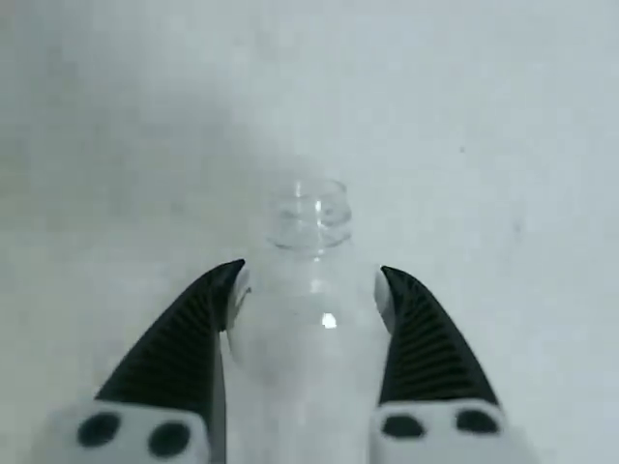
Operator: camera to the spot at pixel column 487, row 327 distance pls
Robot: Roughly 171 millimetres from the viewpoint.
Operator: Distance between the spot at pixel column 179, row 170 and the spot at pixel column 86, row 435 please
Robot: Close to 98 millimetres.
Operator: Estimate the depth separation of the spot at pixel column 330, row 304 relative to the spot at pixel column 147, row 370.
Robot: Estimated 78 millimetres.
